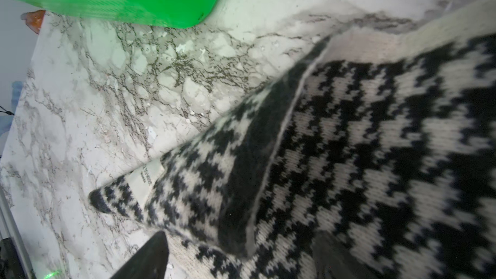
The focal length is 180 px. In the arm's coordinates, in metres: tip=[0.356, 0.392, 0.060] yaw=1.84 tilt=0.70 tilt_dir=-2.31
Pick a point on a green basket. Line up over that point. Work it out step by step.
Green basket: at (173, 2)
Where the gripper would land: (257, 222)
Gap right in the image ≈ -0.052 m
Gap up in the image ≈ 0.147 m
Image right, in the arm's axes = (cos(yaw), sin(yaw)) = (cos(1.84), sin(1.84)) = (-0.266, 0.964)
Image up, in the arm's axes = (-sin(yaw), cos(yaw)) = (-0.964, -0.266)
Move = gap right · image right + gap up · image up = -0.052 · (-0.266, 0.964) + 0.147 · (-0.964, -0.266) = (-0.128, -0.089) m
Target = tip + move = (0.356, 0.392) + (-0.128, -0.089) = (0.228, 0.303) m
Distance to move = √((-0.128)² + (-0.089)²) = 0.156 m
Lined up already (within 0.02 m)? 0.156 ≥ 0.02, so no
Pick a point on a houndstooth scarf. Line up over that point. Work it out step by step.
Houndstooth scarf: at (355, 150)
Where the gripper would land: (257, 222)
Gap right in the image ≈ 0.059 m
Gap up in the image ≈ 0.045 m
Image right, in the arm's axes = (cos(yaw), sin(yaw)) = (cos(1.84), sin(1.84)) = (-0.266, 0.964)
Image up, in the arm's axes = (-sin(yaw), cos(yaw)) = (-0.964, -0.266)
Move = gap right · image right + gap up · image up = 0.059 · (-0.266, 0.964) + 0.045 · (-0.964, -0.266) = (-0.059, 0.045) m
Target = tip + move = (0.356, 0.392) + (-0.059, 0.045) = (0.297, 0.437) m
Distance to move = √((-0.059)² + 0.045²) = 0.074 m
Lined up already (within 0.02 m)? 0.074 ≥ 0.02, so no
